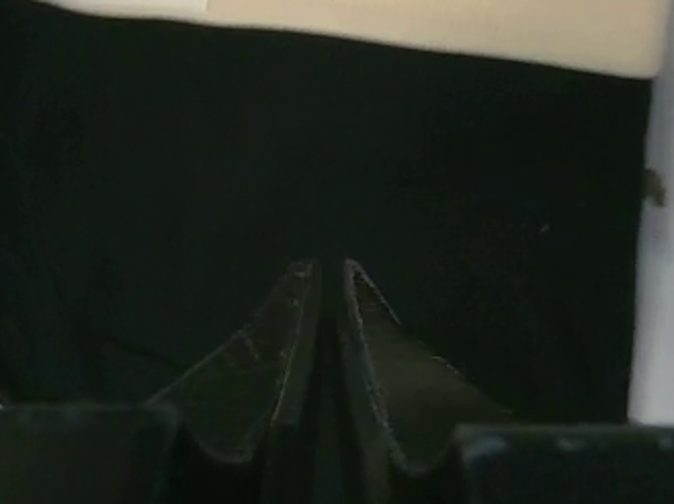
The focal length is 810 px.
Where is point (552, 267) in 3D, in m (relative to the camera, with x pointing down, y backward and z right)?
(0.003, -0.189, 0.050)

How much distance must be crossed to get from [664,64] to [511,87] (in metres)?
0.032

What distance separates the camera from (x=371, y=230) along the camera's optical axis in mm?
214

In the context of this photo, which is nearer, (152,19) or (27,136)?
(152,19)

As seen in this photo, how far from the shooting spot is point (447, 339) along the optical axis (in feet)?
0.704

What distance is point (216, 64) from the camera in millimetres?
224

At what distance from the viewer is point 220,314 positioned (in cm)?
26.1

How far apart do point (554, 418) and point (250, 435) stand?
0.147 metres

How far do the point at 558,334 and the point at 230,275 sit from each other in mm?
104

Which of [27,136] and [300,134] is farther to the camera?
[27,136]

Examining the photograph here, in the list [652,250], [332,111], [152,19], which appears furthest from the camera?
[152,19]

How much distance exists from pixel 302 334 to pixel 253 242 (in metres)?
0.137

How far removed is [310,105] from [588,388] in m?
0.099

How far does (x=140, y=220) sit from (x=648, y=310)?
0.160m

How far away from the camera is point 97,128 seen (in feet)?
0.856

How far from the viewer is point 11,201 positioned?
30.1 cm

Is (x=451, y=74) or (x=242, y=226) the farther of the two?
(x=242, y=226)

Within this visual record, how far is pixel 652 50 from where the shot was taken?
0.162 metres

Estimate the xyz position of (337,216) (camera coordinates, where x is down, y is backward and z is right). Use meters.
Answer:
(-0.010, -0.219, 0.000)

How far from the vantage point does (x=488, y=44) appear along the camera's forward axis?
180mm

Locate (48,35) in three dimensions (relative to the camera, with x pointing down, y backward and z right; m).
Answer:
(-0.071, -0.258, -0.095)

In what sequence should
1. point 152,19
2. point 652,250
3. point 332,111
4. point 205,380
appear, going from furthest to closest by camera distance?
1. point 152,19
2. point 332,111
3. point 652,250
4. point 205,380

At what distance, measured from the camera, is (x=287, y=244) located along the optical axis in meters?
0.234
